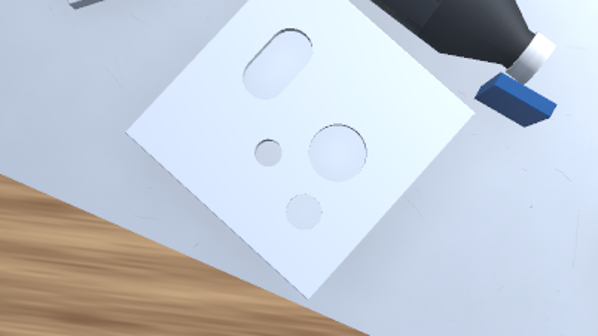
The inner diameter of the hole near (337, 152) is 0.03 meters.
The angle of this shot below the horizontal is 87 deg.
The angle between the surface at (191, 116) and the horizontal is 0 deg.
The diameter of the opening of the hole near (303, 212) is 0.02 meters.
